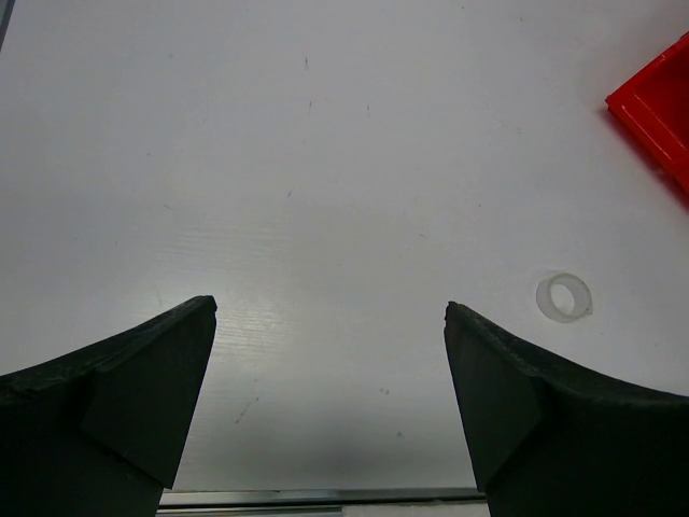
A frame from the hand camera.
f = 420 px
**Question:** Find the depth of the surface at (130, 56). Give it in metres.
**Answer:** 0.430

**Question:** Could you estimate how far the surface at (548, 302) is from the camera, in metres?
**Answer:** 0.444

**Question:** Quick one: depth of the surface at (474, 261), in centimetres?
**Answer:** 44.2

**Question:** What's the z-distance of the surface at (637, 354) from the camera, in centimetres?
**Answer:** 44.8

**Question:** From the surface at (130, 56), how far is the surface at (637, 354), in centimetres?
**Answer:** 61.8

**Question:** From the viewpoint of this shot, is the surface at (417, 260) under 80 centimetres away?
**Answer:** Yes

